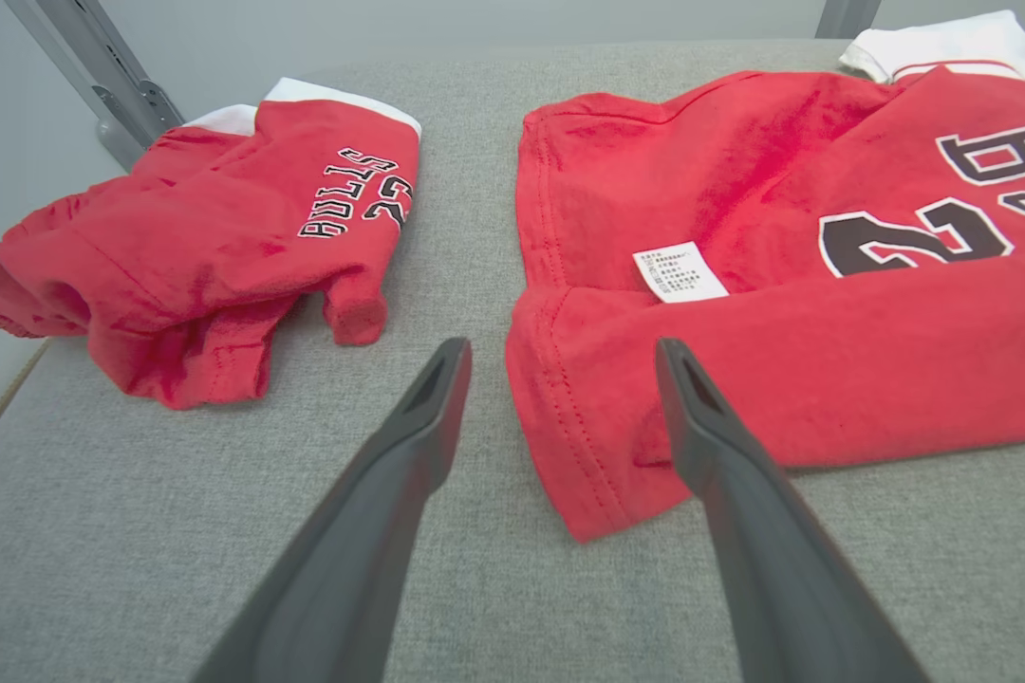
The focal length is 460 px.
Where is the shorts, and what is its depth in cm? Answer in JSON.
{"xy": [198, 247], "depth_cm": 16.7}
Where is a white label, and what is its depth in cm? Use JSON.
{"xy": [680, 271], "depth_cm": 17.7}
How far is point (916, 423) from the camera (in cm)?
13.9
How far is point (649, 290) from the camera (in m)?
0.178
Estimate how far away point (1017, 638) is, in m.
0.127
